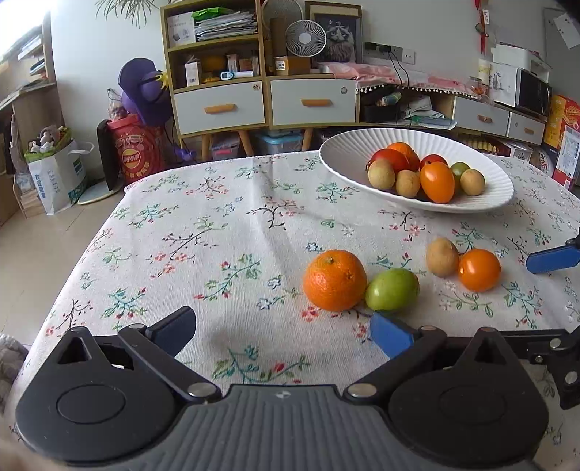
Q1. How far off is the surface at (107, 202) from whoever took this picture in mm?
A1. 1047 mm.

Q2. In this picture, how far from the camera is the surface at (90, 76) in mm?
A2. I'd estimate 956 mm.

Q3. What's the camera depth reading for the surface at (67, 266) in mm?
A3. About 719 mm from the camera.

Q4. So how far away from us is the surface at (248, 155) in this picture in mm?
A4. Its depth is about 1176 mm.

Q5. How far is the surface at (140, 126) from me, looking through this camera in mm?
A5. Its depth is about 1012 mm.

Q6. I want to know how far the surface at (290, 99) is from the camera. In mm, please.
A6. The depth is 1016 mm.

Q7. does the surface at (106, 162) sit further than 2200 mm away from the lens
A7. nope

